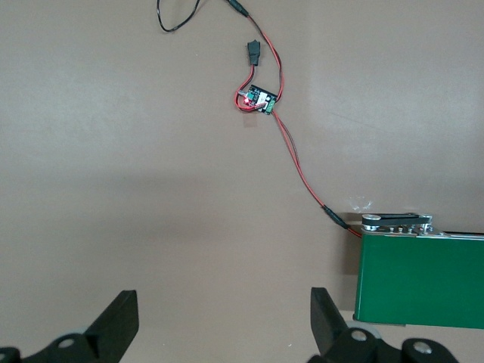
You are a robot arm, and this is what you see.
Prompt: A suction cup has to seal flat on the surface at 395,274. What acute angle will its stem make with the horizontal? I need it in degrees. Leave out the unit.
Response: 87

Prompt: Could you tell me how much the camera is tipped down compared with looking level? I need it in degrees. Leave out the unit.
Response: 81

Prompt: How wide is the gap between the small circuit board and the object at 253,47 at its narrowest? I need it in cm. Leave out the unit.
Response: 3.1

